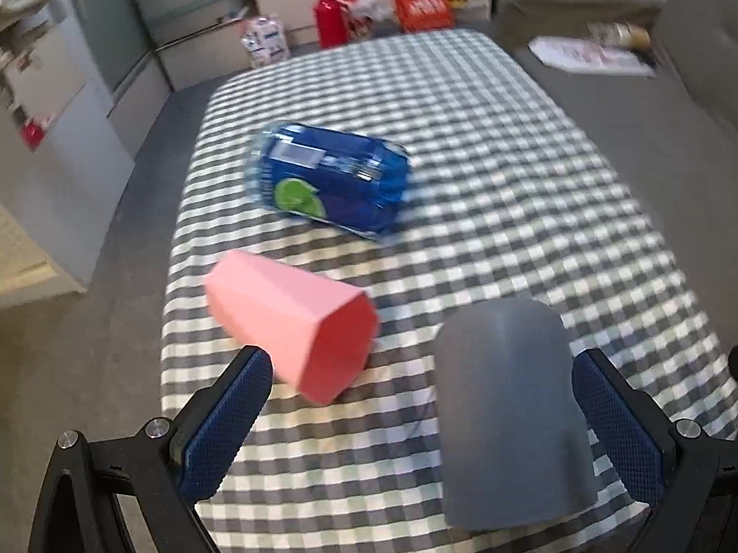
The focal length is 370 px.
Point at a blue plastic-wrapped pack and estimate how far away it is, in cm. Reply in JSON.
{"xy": [329, 177], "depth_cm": 22.3}
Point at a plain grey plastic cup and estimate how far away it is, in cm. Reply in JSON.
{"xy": [509, 411], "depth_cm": 13.4}
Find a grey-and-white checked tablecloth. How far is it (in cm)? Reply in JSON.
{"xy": [494, 147], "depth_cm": 32.0}
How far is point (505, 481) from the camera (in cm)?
11.9
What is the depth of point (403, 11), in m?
1.466
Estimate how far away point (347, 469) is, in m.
0.177
